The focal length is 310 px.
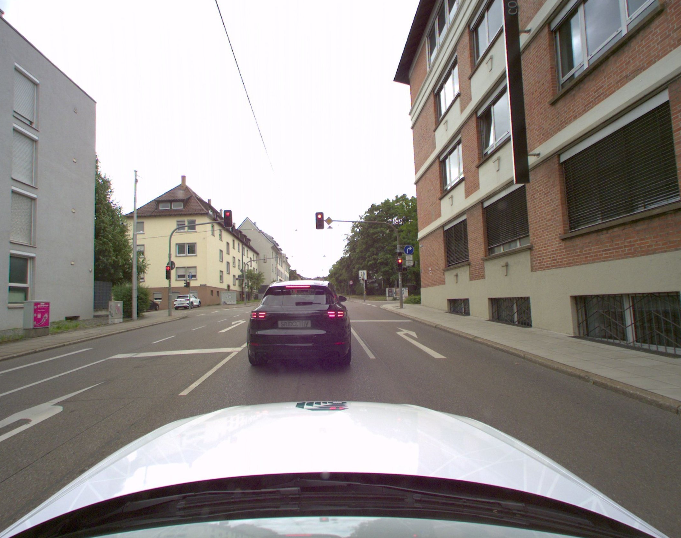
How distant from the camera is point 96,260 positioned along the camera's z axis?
63.9ft

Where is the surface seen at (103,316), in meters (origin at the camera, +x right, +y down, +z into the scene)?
(-14.38, 2.83, 17.63)

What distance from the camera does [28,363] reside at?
272 inches

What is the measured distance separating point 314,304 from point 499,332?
21.2ft

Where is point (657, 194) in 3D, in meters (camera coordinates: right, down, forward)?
(6.06, -1.40, 6.58)

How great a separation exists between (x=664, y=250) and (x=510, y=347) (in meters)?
3.18

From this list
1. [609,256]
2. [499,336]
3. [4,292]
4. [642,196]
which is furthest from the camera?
[4,292]

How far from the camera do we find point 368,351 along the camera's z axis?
23.3 feet

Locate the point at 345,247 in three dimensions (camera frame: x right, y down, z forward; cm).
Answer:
(64, -412, 6194)

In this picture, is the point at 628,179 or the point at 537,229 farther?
the point at 537,229

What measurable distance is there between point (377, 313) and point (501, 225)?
26.7 feet

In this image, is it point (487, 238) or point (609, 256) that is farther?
point (487, 238)

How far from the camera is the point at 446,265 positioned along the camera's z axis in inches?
648

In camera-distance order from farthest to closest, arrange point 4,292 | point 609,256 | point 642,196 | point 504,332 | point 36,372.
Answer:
1. point 4,292
2. point 504,332
3. point 609,256
4. point 642,196
5. point 36,372

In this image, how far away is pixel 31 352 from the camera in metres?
8.14

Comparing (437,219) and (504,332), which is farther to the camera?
(437,219)

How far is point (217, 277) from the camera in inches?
1582

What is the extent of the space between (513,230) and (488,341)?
471 centimetres

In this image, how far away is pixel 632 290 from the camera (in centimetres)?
689

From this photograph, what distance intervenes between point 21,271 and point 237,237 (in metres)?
37.5

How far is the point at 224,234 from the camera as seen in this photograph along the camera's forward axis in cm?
4396

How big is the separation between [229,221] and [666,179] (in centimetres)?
1819

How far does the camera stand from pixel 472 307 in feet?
44.6
